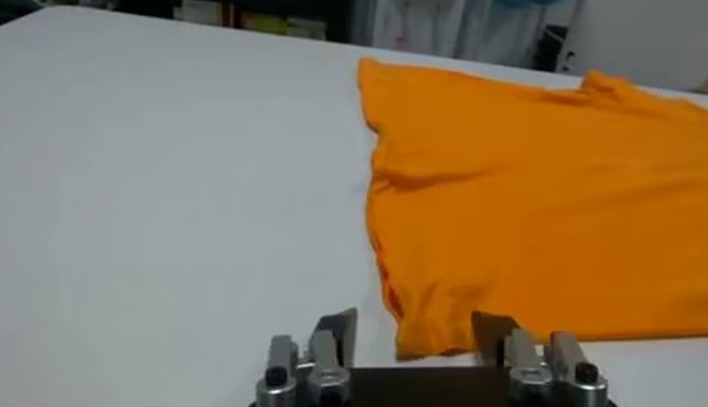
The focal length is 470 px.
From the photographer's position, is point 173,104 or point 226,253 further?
point 173,104

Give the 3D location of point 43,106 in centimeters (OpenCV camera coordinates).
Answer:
(-24.1, -7.5, 38.6)

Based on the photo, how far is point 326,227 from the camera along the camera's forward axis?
29.3cm

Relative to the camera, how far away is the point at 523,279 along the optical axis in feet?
0.881

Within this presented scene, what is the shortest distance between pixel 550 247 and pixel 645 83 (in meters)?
2.223

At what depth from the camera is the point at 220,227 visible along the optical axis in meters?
0.281

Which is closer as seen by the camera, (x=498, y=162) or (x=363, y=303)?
(x=363, y=303)

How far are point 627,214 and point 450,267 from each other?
0.177 meters

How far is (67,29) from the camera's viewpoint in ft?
1.801

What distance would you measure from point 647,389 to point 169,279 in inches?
9.48

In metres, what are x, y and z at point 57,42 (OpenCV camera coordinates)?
(-0.304, -0.165, 0.511)

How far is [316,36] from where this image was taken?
179.8 cm

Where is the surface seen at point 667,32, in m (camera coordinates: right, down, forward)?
(1.363, -0.745, 1.954)

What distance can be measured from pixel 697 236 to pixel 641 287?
10.5 cm

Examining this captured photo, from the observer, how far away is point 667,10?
75.13 inches

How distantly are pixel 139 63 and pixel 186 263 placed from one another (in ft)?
1.048

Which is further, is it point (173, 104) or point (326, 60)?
point (326, 60)

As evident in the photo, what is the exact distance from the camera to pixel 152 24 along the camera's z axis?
60.8 cm

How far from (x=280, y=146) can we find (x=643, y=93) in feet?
1.696

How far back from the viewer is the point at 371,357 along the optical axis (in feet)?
0.699

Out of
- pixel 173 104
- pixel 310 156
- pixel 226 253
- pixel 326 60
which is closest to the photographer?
pixel 226 253

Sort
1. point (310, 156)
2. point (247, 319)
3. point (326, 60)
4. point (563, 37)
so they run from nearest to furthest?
point (247, 319) < point (310, 156) < point (326, 60) < point (563, 37)

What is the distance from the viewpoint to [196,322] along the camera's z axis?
22.1 cm
